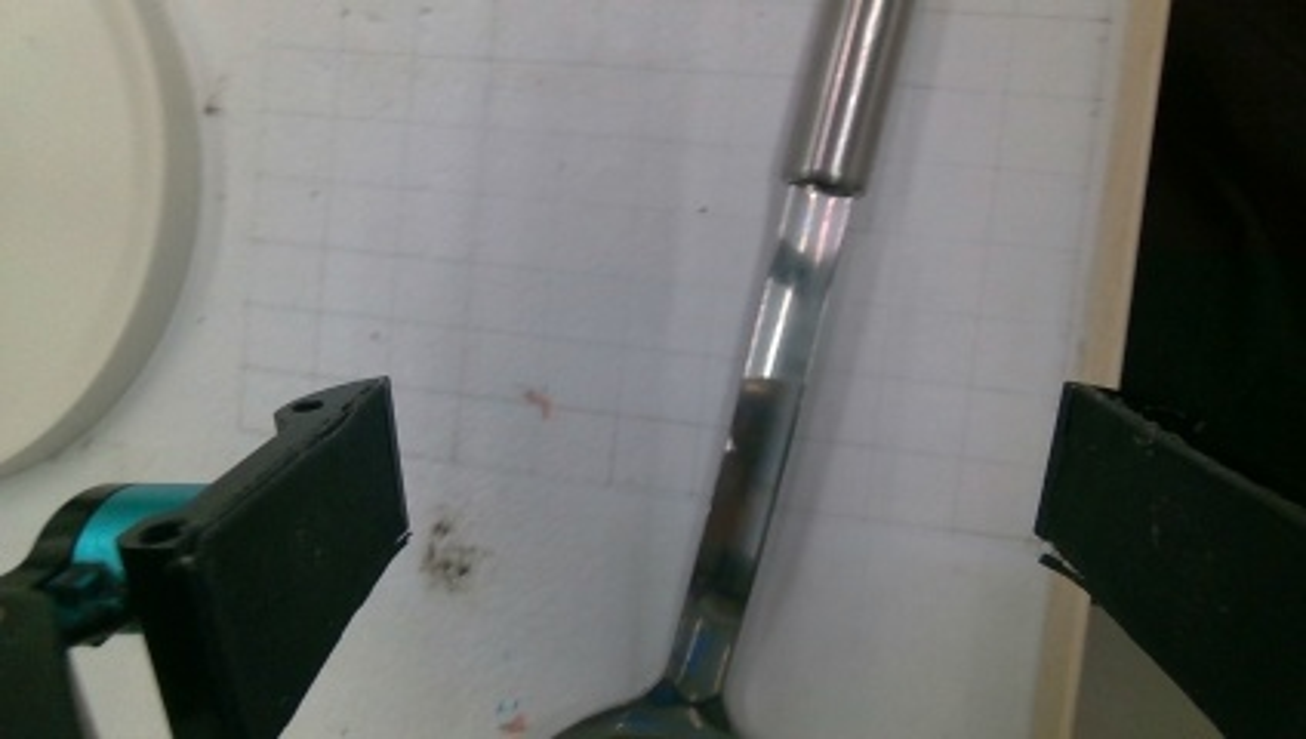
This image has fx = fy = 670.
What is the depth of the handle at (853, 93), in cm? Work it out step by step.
Real span ≈ 2.2 cm
Opposite edges: (805, 83), (887, 101)
Span in the image = √((887 − 805)² + (101 − 83)²) = 84 px
Distance from the camera = focal length × real span / span in the image = 670 × 2.2 / 84 = 17.5 cm
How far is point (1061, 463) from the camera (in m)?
0.094
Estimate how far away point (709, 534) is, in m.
0.188
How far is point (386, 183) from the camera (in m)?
0.199
